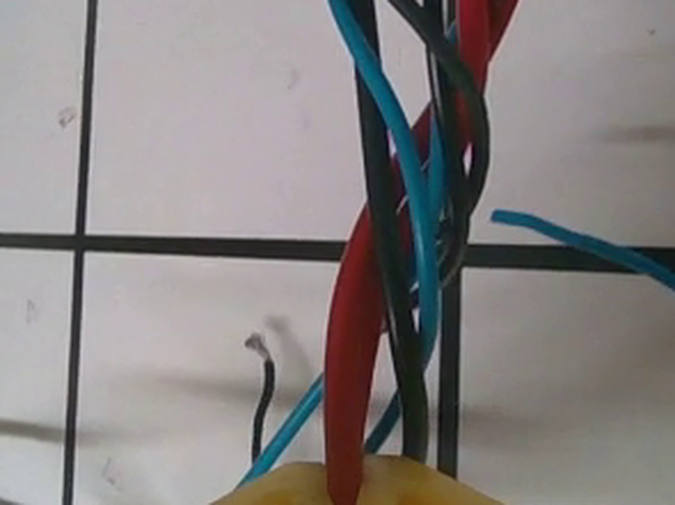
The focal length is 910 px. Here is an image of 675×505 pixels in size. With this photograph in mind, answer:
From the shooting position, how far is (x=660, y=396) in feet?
0.419

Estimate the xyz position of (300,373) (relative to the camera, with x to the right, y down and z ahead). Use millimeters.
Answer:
(-7, 22, 168)

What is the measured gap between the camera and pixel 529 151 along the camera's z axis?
0.460 ft

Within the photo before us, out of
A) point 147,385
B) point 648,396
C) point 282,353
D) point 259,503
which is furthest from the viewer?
point 147,385

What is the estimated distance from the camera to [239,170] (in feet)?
0.586

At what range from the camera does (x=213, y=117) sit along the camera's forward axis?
0.601 feet

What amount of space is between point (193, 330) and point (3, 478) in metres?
0.078

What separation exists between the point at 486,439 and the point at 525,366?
0.014m

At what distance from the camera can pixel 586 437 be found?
134 mm

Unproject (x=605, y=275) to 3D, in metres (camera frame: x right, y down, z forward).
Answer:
(0.039, 0.003, 0.133)

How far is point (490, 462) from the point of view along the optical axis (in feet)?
0.471

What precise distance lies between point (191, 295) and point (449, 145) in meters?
0.107

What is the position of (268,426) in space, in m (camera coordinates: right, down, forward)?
(-0.013, 0.032, 0.172)

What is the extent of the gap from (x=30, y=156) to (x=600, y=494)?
0.516 ft

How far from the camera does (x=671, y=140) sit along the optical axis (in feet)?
0.416

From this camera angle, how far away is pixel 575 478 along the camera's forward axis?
13.5cm

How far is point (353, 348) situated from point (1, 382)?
169mm

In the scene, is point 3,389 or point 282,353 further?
point 3,389

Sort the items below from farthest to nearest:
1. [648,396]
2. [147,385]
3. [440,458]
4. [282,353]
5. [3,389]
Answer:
1. [3,389]
2. [147,385]
3. [282,353]
4. [440,458]
5. [648,396]

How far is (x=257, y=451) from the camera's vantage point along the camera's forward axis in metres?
0.174

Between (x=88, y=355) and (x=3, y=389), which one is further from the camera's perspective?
(x=3, y=389)

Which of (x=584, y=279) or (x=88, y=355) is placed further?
(x=88, y=355)

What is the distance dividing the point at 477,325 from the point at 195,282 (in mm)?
65
